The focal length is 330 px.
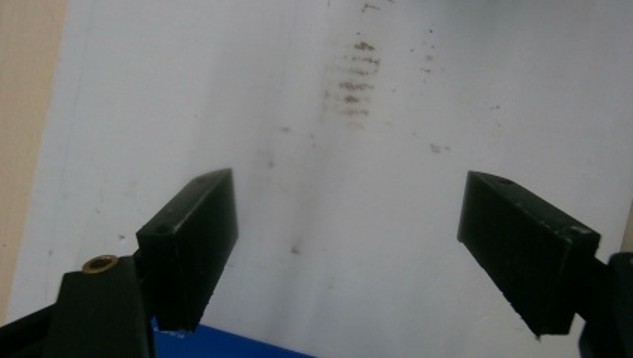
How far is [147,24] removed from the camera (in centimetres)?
28.1

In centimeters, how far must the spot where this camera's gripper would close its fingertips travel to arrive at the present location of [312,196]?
16.1

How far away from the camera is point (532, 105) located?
0.857ft

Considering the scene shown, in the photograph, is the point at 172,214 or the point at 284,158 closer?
the point at 172,214

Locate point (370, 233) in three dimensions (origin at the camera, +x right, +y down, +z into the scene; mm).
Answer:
(45, 45, 271)

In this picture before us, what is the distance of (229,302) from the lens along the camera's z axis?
0.28 metres

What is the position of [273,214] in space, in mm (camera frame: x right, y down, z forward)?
(-36, 29, 276)

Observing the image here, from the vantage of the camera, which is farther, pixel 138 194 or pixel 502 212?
pixel 138 194

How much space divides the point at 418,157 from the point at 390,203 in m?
0.04

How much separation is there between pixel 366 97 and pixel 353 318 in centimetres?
18.6

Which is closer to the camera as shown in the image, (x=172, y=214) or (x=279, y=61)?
(x=172, y=214)

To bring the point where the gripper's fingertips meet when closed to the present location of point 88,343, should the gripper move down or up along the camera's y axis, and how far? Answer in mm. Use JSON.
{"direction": "down", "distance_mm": 16}

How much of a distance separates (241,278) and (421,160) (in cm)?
18.2

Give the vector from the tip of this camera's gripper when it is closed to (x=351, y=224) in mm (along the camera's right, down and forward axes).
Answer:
(19, 30, 158)

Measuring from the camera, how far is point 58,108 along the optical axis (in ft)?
0.94

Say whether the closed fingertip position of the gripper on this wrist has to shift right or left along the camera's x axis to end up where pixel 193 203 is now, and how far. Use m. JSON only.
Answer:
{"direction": "left", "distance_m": 0.038}

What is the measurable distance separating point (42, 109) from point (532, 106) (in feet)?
1.39

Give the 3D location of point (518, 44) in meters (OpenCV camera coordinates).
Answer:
(0.164, -0.110, 0.261)

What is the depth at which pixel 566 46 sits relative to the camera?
259mm

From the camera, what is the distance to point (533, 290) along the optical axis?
0.240 ft

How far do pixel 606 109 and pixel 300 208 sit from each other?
0.850 feet

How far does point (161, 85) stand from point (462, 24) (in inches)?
10.18

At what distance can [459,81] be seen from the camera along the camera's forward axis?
0.27 m

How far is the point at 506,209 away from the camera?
81 mm

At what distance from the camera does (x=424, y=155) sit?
0.27m
